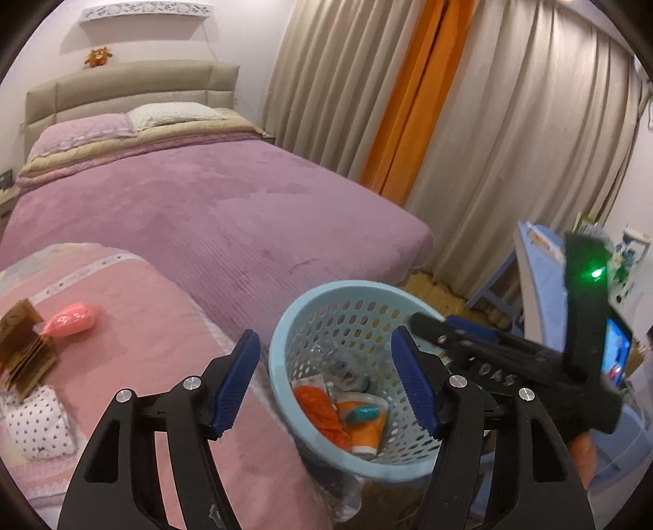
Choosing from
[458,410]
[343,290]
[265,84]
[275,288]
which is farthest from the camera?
[265,84]

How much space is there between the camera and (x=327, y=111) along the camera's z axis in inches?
68.55

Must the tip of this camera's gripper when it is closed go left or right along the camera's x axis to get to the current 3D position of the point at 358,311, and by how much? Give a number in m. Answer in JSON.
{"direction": "right", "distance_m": 0.048}

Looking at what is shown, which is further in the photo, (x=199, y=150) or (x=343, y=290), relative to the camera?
(x=199, y=150)

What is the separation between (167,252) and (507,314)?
192.0cm

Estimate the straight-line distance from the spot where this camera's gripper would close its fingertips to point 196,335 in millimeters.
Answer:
138

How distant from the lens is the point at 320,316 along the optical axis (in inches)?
13.30

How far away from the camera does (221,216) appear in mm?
703

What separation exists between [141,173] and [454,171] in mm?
1745

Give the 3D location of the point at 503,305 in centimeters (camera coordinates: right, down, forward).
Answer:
(123.4, 24.8, 143.1)

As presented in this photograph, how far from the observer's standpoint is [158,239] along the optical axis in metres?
0.546

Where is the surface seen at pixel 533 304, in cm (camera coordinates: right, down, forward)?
(56.8, 9.4, 51.4)

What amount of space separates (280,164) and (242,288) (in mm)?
959

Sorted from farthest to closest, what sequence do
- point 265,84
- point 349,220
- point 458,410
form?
point 265,84 > point 349,220 > point 458,410

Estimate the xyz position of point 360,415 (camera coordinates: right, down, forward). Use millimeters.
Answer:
(52, 227, 345)

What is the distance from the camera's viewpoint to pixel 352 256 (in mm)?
723

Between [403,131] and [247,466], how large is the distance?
6.017 feet

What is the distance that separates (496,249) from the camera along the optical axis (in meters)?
1.375

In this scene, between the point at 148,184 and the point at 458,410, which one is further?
the point at 148,184

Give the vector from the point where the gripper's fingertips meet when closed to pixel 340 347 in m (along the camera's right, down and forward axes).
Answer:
(0.023, 0.096, 0.281)

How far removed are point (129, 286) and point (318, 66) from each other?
7.267 feet

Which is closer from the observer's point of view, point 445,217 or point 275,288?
point 275,288

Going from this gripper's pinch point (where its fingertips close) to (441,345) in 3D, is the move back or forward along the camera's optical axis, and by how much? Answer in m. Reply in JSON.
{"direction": "forward", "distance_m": 0.024}

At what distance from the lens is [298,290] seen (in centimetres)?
55.3

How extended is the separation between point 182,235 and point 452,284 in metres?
1.703

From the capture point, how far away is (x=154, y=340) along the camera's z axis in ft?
0.582

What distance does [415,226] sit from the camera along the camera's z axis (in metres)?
1.071
